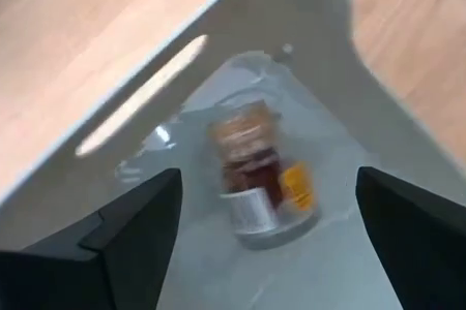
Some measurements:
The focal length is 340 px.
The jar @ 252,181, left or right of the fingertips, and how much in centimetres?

Left by 0.2 cm

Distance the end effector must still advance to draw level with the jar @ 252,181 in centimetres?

3.6 cm

